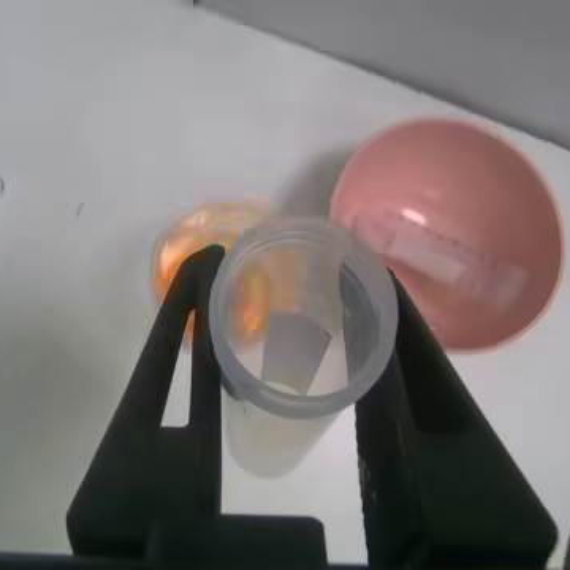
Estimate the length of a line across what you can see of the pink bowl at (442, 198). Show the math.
Real size ≈ 14.7 cm
Edges: (380, 133), (539, 315)
Size in pixels = √((539 - 380)² + (315 - 133)²) = 242 px
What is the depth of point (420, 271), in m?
0.366
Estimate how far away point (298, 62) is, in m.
0.399
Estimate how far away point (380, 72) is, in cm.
40.1
